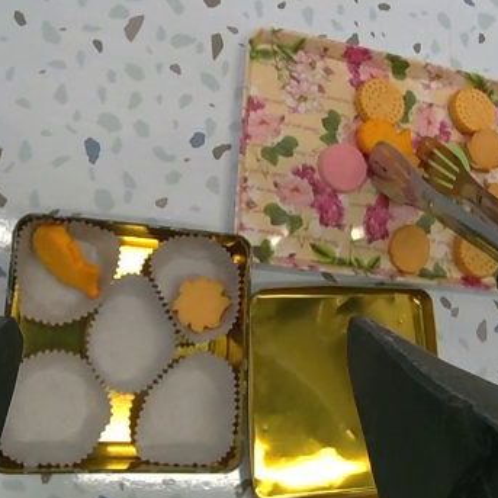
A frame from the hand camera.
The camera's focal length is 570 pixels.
For the floral tray near (283,128) versus the orange flower-shaped cookie in the camera frame, the vertical direction is up.
To line up with the floral tray near (283,128), the gripper should sidestep right.
Horizontally in the image, the floral tray near (283,128) is, relative to the orange flower-shaped cookie, to the right.
